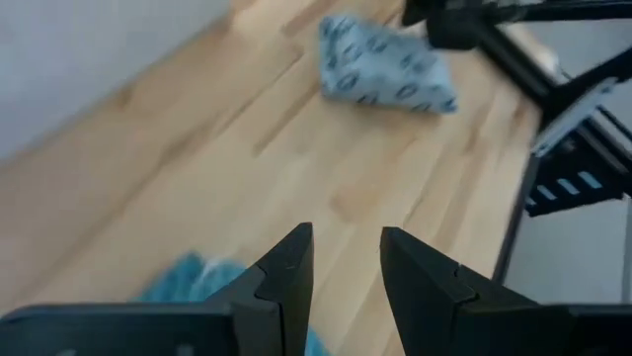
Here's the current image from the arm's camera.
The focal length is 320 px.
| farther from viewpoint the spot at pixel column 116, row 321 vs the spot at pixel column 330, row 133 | the spot at pixel column 330, row 133 |
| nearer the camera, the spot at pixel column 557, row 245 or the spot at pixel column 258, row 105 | the spot at pixel column 258, row 105 |
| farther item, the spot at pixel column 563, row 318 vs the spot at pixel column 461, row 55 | the spot at pixel column 461, row 55 |
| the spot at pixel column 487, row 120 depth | 50.6 centimeters |
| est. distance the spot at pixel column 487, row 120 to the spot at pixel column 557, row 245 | 183.3 centimeters |
